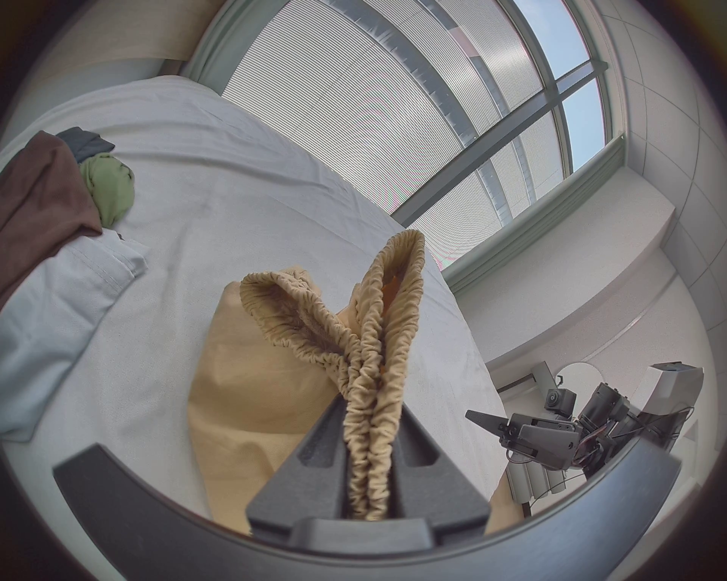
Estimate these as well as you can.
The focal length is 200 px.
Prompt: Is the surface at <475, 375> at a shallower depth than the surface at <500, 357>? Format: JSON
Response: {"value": true}

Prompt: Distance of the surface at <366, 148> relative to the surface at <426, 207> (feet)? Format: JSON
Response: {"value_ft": 1.9}

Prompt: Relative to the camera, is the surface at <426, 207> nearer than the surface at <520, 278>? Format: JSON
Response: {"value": true}

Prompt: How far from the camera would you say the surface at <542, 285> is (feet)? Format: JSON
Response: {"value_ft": 4.7}

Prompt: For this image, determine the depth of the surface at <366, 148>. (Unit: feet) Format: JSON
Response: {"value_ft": 3.3}

